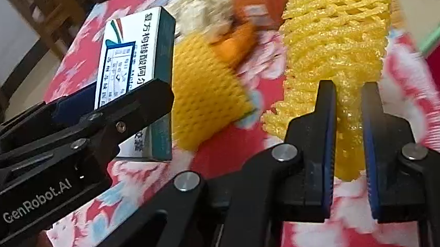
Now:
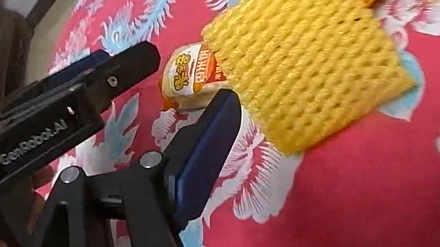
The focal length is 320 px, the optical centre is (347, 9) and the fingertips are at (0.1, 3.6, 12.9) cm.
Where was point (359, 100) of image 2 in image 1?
[219, 118]
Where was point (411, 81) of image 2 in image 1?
[251, 107]
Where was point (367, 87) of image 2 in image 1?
[222, 109]
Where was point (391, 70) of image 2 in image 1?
[235, 102]
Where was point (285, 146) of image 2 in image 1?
[181, 144]
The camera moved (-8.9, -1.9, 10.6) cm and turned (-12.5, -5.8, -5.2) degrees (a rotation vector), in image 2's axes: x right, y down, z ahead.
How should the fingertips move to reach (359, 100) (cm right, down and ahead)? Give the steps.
Match in image 1: (219, 118)
Lens distortion: too large to triangulate
Estimated depth ≈ 14.9 cm
Right of the camera ≈ 0.6 cm
Down from the camera ≈ 4.4 cm
Offset = (right, down, depth) − fingertips = (0.6, 4.4, 14.9) − (0.1, 3.6, 12.9) = (0.5, 0.8, 2.0) cm
Is that point where the fingertips would close? no
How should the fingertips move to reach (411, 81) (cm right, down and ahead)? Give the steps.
Match in image 1: (251, 107)
Lens distortion: too large to triangulate
Estimated depth ≈ 15.2 cm
Right of the camera = (x − centre x) × depth ÷ focal length = (411 − 347) × 15.2 ÷ 320 = 3.0 cm
Down from the camera = (y − centre y) × depth ÷ focal length = (81 − 9) × 15.2 ÷ 320 = 3.4 cm
Offset = (right, down, depth) − fingertips = (3.0, 3.4, 15.2) − (0.1, 3.6, 12.9) = (2.9, -0.2, 2.3) cm
Is that point where the fingertips would close? no
